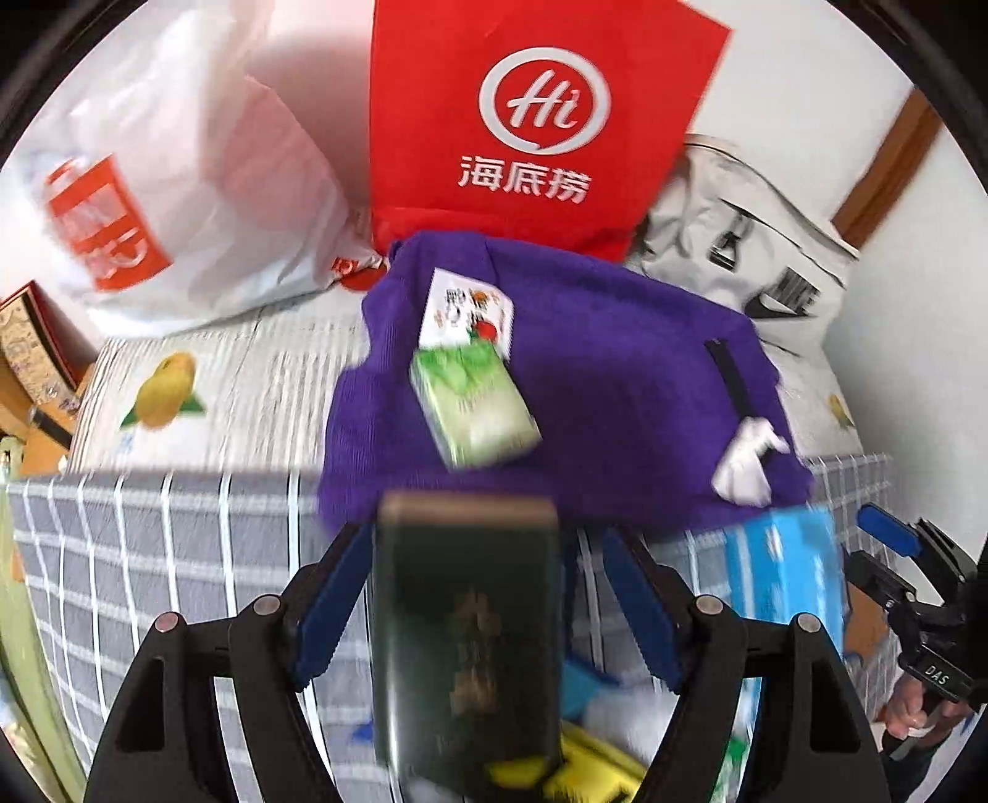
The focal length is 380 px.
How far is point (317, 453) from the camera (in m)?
0.21
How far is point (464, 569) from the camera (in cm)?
14.3
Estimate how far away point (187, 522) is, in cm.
16.2
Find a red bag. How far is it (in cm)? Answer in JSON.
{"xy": [540, 121], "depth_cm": 18.9}
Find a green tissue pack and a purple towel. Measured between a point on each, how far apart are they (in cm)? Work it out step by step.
Green tissue pack: at (478, 416), depth ≈ 20.9 cm
Purple towel: at (615, 375), depth ≈ 28.0 cm
Gap across the image ≈ 11.0 cm
Depth gap = 28.0 - 20.9 = 7.1 cm
Distance = sqrt(gap across the image^2 + depth gap^2) = sqrt(11.0^2 + 7.1^2) = 13.1 cm
